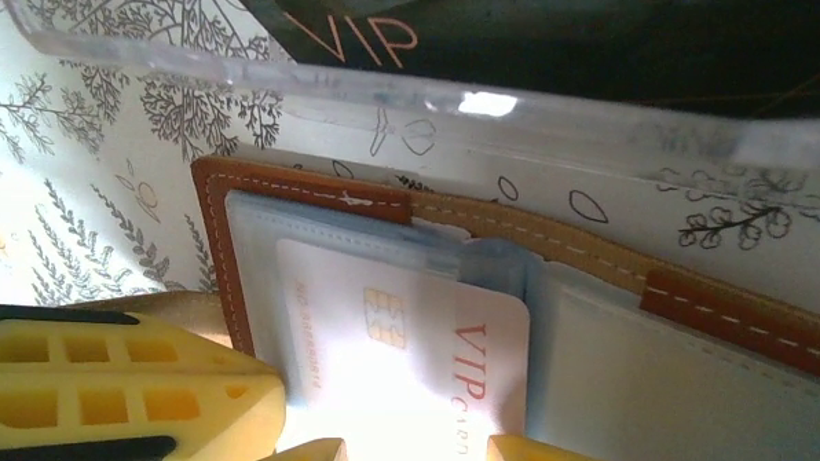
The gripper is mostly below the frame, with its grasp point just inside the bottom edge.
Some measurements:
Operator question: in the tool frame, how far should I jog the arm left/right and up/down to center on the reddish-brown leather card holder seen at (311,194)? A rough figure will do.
Go 2 cm to the left and 4 cm up.
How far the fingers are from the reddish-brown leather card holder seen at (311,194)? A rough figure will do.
Estimated at 5 cm.
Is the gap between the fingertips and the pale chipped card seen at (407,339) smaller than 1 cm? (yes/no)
no
